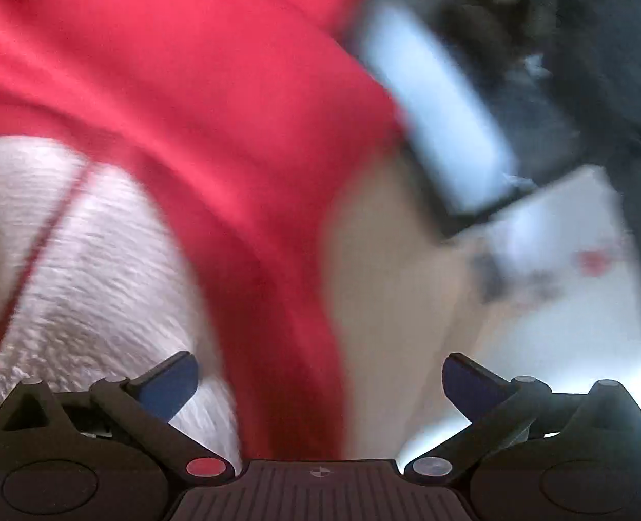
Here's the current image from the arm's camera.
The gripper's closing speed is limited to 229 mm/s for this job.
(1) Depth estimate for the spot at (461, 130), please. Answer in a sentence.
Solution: The distance from the camera to the spot at (461, 130) is 16.1 inches.
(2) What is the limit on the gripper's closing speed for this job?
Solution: The gripper's closing speed is limited to 229 mm/s.
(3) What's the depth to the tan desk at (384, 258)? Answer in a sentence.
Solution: The estimated depth of the tan desk at (384, 258) from the camera is 12.8 inches.
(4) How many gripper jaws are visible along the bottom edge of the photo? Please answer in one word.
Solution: Two
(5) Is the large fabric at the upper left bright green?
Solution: No, it is red.
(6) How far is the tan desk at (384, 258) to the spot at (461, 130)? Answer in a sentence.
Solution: From the tan desk at (384, 258) to the spot at (461, 130) it is 8.0 inches.
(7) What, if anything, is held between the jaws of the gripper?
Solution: Nothing is held between the jaws of the gripper.
